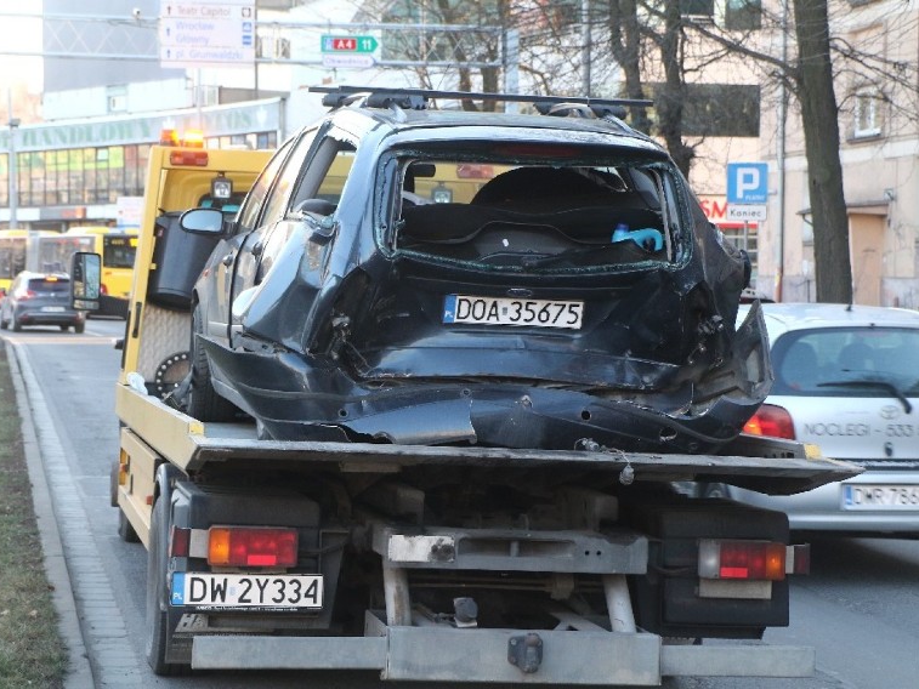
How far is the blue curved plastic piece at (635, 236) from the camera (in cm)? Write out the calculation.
Edges: (613, 231), (663, 242)
Actual size ≈ 19.2 cm
Size in the image = √((663 − 613)² + (242 − 231)²) = 51 px
Focal length ≈ 1630 px
Depth = focal length × actual size / size in the image = 1630 × 19.2 / 51 = 613.6 cm
